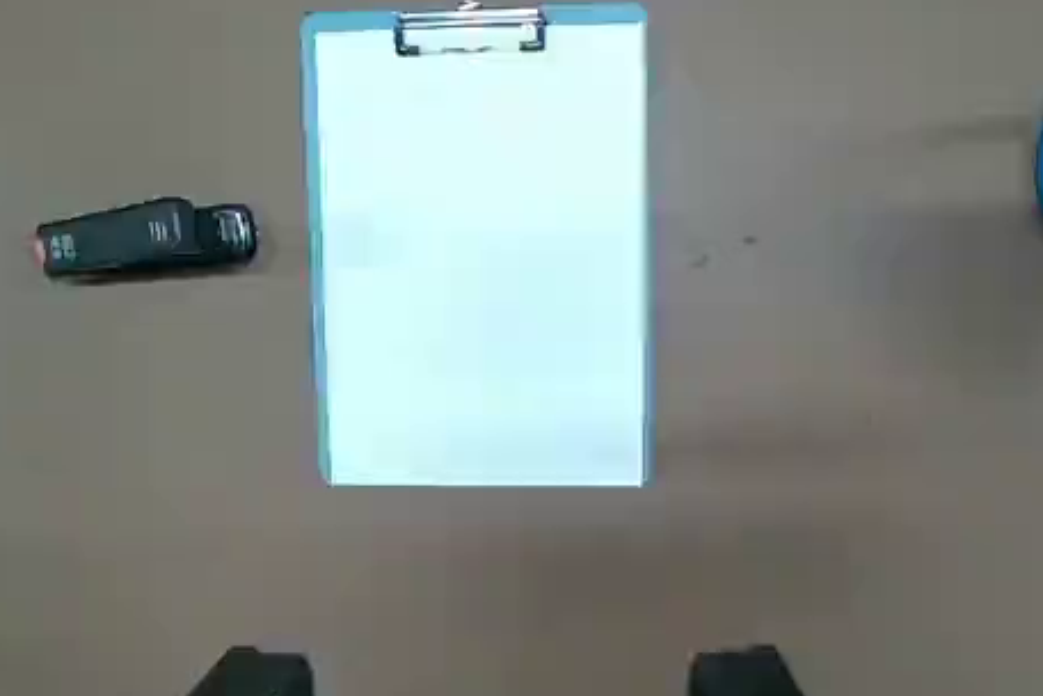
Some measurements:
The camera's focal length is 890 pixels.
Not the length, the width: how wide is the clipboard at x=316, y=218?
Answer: 22.3 cm
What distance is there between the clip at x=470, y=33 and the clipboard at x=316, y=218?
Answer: 15.4 cm
